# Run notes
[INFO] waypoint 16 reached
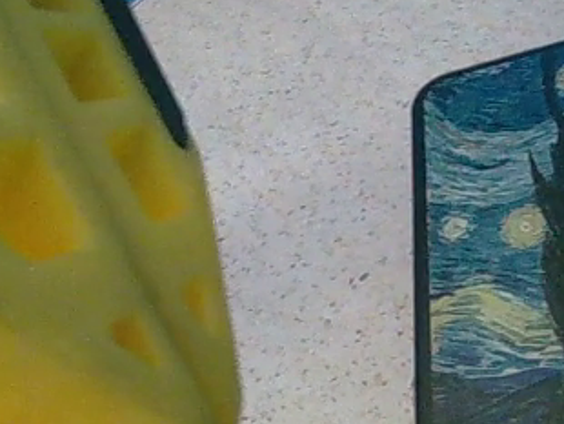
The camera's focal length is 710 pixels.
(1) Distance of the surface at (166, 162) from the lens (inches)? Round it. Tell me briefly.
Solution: Somewhere near 3 inches.
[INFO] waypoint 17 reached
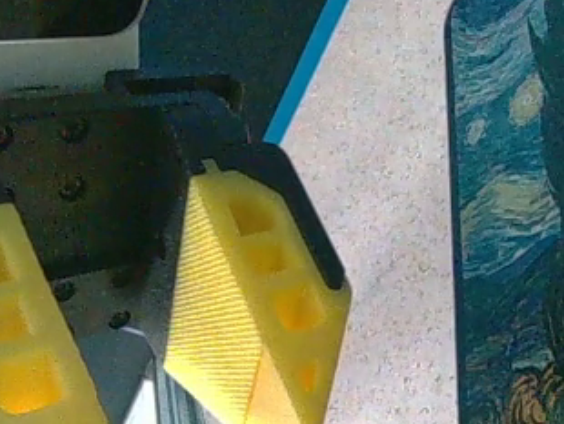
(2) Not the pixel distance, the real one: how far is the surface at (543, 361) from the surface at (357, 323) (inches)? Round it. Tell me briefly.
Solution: Close to 11 inches.
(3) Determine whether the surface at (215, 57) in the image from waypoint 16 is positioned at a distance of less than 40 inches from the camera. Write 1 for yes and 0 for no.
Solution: 1
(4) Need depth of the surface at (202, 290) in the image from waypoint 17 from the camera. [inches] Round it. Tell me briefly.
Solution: About 6 inches from the camera.
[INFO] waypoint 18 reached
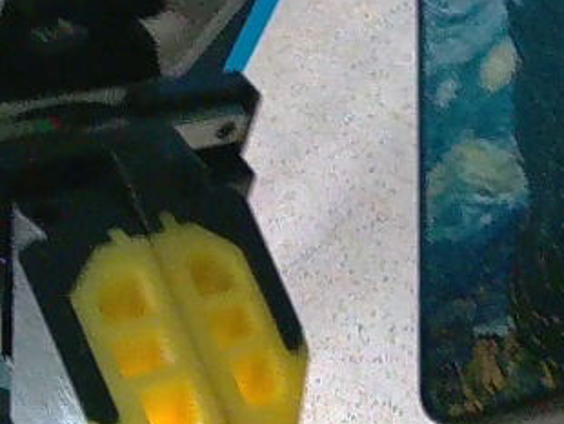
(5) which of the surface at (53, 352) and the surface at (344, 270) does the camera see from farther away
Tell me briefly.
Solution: I think the surface at (344, 270).
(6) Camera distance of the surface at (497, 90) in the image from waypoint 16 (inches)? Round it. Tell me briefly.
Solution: It's roughly 10 inches from the lens.
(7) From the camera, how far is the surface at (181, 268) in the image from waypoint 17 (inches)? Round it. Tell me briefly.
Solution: The depth is 7 inches.
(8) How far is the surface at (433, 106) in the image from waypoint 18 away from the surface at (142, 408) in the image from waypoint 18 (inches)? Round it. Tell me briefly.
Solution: I get 5 inches.
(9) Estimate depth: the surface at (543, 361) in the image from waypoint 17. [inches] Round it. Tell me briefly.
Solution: 6 inches.
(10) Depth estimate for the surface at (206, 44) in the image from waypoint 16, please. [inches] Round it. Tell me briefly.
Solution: About 21 inches from the camera.
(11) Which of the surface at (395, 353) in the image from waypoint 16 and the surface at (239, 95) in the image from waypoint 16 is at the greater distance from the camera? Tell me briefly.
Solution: It would be the surface at (239, 95) in the image from waypoint 16.
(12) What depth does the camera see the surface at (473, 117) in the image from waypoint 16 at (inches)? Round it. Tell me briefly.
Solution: It's about 10 inches away.
